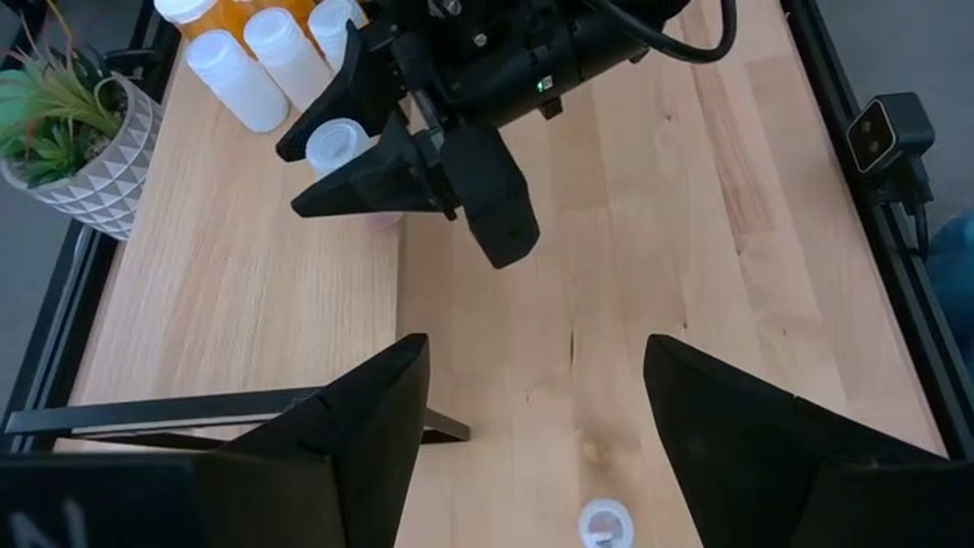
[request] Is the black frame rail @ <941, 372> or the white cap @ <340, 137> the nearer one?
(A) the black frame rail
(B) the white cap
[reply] B
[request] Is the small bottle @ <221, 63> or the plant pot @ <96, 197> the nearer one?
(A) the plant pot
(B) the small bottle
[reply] B
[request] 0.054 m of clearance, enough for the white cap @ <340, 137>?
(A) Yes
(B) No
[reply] A
